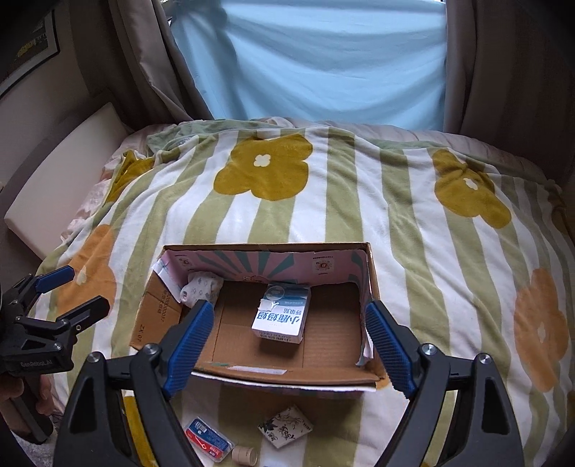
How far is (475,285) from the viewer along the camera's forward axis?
281 mm

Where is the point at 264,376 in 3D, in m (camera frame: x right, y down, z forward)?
(-0.022, 0.128, 0.189)

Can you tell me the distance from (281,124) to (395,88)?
50.0cm

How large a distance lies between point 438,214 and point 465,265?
0.422ft

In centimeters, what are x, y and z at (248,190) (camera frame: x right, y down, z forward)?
(-8.8, -12.5, 48.5)

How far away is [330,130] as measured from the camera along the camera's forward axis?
1.811 feet

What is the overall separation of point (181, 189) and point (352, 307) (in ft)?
1.548

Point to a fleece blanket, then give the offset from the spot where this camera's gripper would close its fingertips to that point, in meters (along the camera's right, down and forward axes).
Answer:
(334,223), offset (0.088, -0.078, 0.279)

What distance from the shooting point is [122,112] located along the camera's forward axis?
0.671 meters

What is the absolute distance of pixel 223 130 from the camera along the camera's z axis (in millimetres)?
638

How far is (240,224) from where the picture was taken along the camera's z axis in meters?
0.417

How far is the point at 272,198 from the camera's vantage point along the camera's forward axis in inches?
18.13

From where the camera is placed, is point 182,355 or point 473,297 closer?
point 182,355

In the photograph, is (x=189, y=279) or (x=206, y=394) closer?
(x=206, y=394)

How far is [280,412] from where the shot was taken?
0.241m

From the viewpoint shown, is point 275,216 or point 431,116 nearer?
point 275,216

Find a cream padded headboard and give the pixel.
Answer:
(61, 180)

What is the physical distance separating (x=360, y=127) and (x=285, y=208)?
1.519 ft

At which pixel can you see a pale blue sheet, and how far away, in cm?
[323,61], 61.8 cm

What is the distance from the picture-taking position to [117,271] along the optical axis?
0.378 meters
